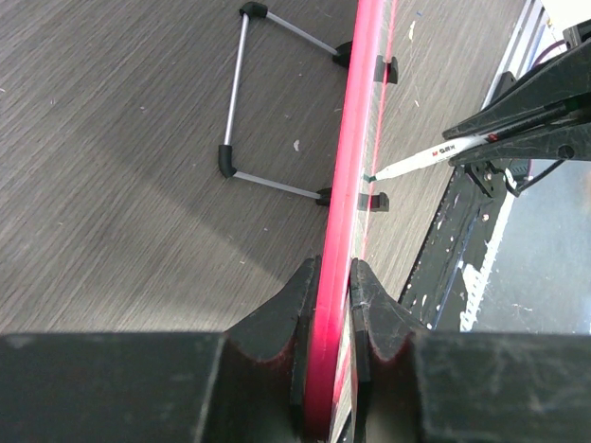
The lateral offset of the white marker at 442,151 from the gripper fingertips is 6.9 centimetres to the right.
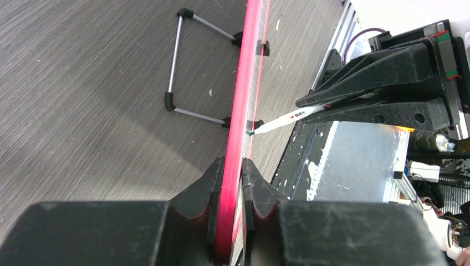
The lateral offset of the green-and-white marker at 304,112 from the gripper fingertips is 7.2 centimetres to the right.
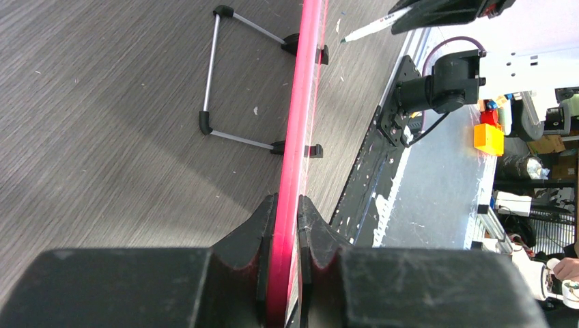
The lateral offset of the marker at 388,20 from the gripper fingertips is 10.7 centimetres to the right.
